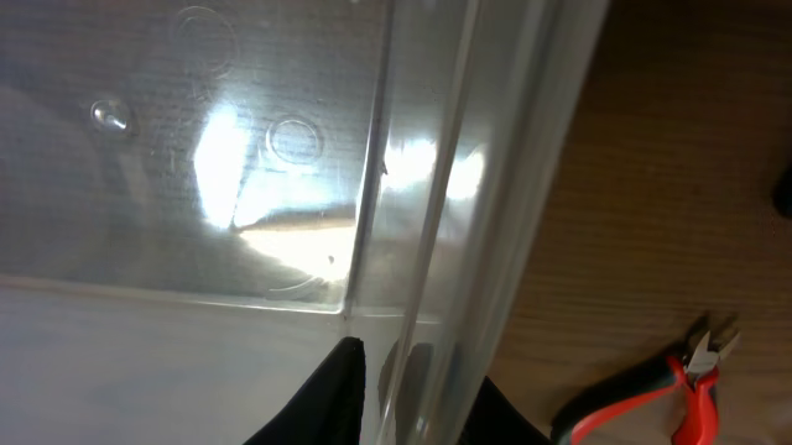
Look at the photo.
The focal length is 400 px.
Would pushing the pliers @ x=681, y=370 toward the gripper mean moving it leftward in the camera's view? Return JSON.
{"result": "yes"}
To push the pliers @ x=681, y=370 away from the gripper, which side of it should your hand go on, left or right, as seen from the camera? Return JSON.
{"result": "left"}
